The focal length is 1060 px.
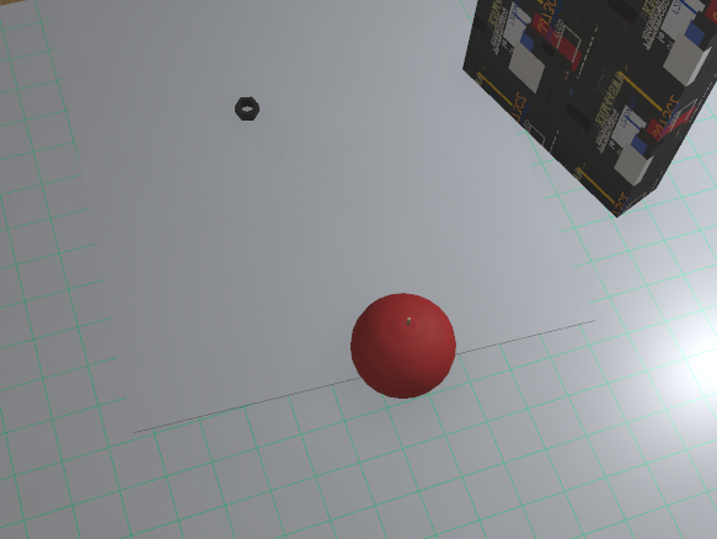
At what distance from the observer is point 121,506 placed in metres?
0.801

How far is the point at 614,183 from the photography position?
0.923m

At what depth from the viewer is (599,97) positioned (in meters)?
0.874

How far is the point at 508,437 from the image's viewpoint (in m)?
0.845

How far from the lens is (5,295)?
88.0cm

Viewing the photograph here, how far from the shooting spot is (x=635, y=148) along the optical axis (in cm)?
87.3

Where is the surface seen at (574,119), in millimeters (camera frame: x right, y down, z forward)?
(188, -129, 919)

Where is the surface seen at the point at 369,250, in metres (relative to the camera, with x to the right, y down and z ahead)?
(0.010, -0.016, 0.919)

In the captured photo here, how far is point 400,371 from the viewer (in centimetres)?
79.7

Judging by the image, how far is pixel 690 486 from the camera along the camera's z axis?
2.737 ft

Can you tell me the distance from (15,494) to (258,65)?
450 mm

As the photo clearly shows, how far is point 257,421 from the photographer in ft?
2.755

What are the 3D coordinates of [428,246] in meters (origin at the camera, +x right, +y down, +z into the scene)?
(0.061, -0.020, 0.924)
